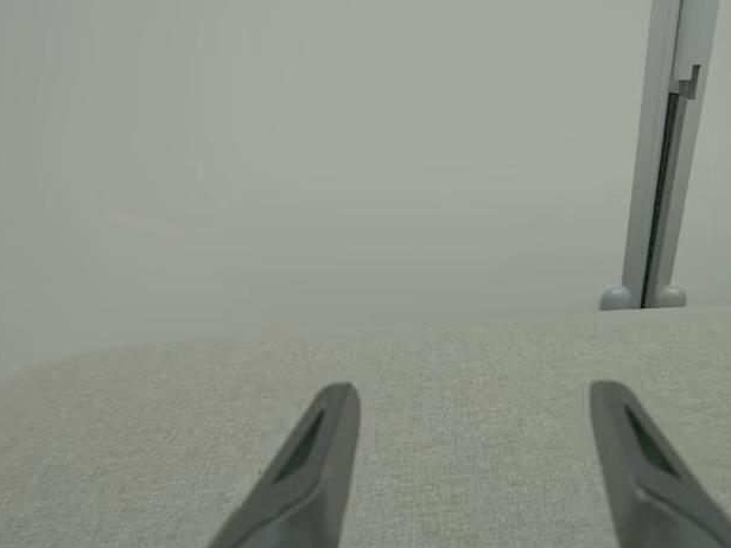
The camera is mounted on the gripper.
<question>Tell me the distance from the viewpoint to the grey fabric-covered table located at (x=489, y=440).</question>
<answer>0.278 meters.</answer>
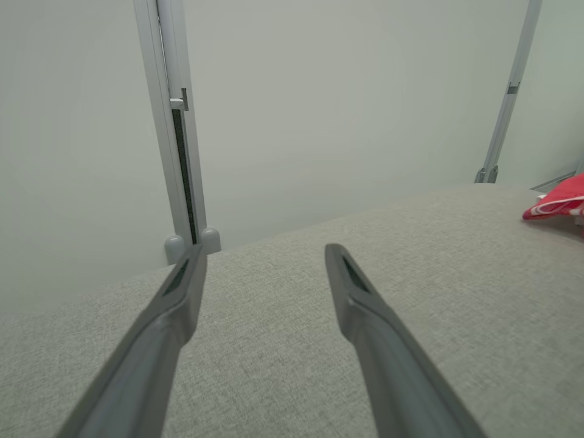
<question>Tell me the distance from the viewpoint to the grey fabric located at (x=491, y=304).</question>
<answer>0.232 meters.</answer>
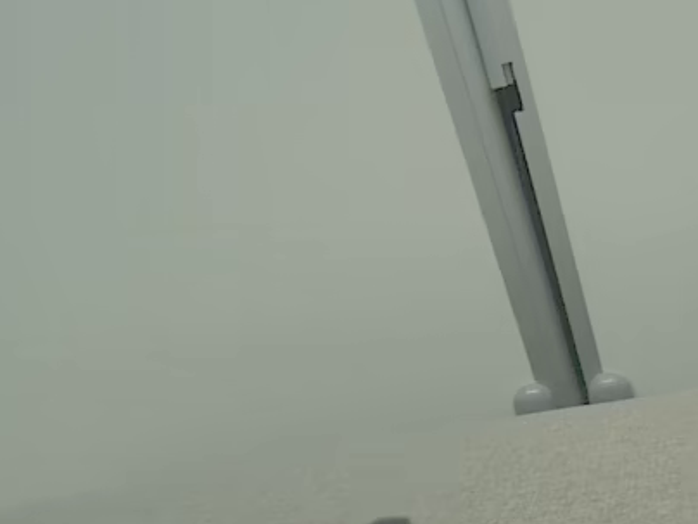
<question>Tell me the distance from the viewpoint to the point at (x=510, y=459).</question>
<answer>0.372 meters.</answer>
